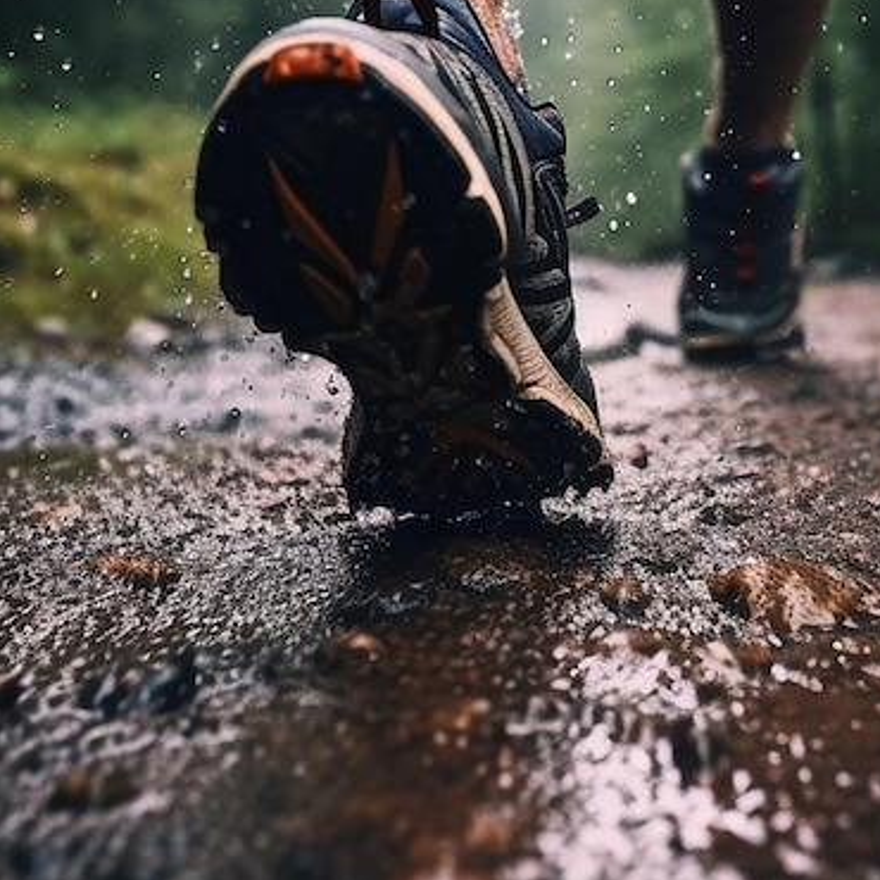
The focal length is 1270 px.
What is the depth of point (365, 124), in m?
0.534
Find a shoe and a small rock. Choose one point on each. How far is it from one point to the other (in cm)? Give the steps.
Shoe: at (410, 246), depth ≈ 55.1 cm
Small rock: at (788, 593), depth ≈ 59.4 cm
Offset in the image plane ≈ 23.5 cm
Depth offset = 59.4 − 55.1 = 4.3 cm
Total distance = √(offset in the image plane² + depth offset²) = √(23.5² + 4.3²) = 23.9 cm
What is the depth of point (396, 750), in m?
0.468
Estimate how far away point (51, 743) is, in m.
0.485
